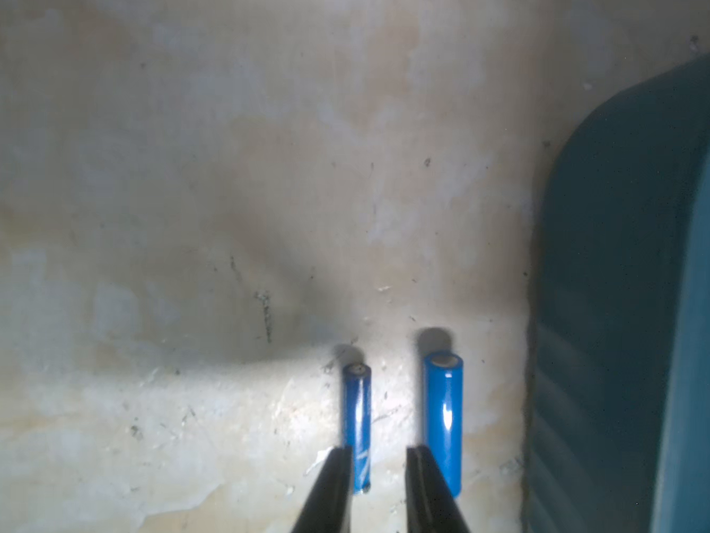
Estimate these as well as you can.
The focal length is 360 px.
### Estimate the distance that separates point 497,319 and point 282,164.
1: 9 centimeters 2: 13 centimeters
1

### What is the distance between the camera and point 708,457?
1: 25 centimeters 2: 42 centimeters 3: 9 centimeters 4: 15 centimeters
4

### Is point 497,319 at less than 20 centimeters from the camera?
1: No 2: Yes
2

